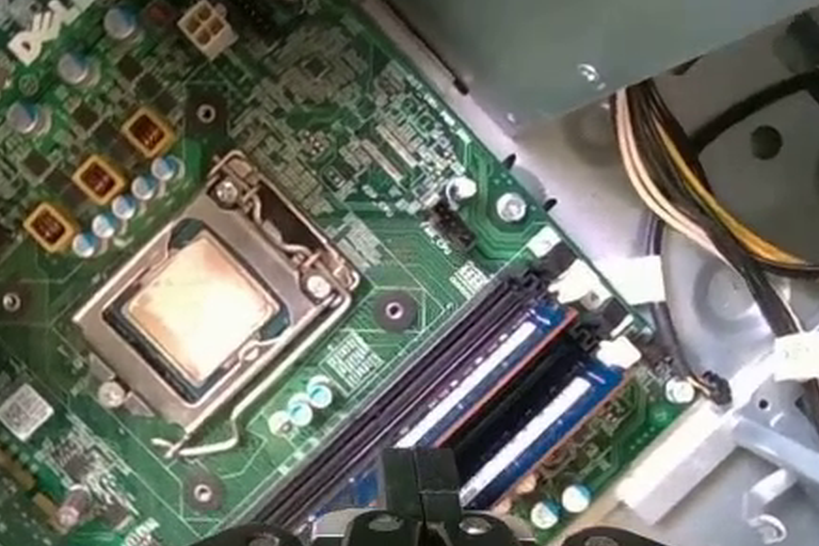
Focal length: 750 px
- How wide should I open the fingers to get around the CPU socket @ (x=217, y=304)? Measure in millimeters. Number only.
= 67
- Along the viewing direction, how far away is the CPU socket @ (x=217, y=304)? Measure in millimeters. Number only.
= 202
